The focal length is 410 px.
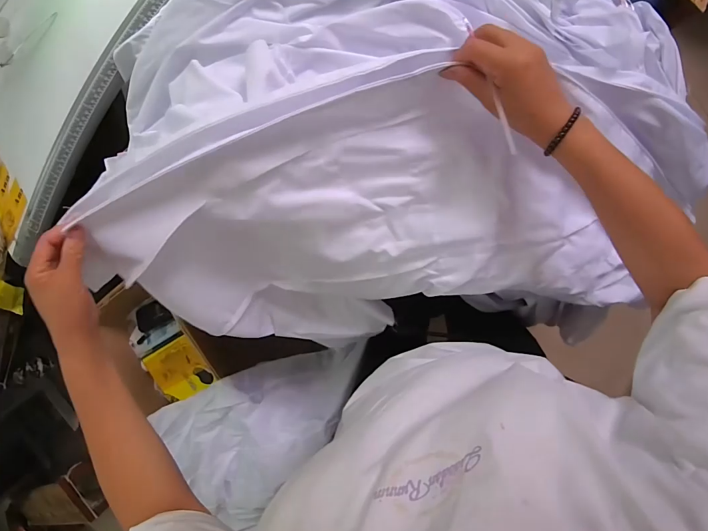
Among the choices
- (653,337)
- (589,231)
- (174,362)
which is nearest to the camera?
(653,337)

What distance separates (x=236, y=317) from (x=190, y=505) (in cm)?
22.7

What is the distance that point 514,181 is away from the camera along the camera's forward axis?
36.9 centimetres

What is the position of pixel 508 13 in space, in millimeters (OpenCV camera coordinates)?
(163, -268, 351)

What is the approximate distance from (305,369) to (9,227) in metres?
0.68

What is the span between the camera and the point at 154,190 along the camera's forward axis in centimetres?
30.5

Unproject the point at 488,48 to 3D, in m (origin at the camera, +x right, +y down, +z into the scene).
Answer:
(0.101, -0.164, 0.266)

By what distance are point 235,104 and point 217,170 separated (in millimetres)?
70

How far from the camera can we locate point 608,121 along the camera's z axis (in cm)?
34.0

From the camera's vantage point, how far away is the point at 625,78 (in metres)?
0.33

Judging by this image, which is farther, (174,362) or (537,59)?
(174,362)

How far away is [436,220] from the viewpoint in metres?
0.38

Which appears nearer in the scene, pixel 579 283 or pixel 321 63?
pixel 321 63

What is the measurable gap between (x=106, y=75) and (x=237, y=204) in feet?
1.13

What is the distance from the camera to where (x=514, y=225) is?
15.05 inches

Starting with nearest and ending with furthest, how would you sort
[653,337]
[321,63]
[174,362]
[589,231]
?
[653,337], [321,63], [589,231], [174,362]

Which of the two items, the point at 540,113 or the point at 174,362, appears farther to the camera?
the point at 174,362

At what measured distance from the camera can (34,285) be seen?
27.7 centimetres

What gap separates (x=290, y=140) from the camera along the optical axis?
1.058 feet

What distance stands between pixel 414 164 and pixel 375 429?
23.1 cm

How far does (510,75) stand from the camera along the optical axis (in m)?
0.27

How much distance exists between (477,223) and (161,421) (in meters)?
0.85

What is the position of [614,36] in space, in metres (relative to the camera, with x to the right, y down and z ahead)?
(0.275, -0.244, 0.319)
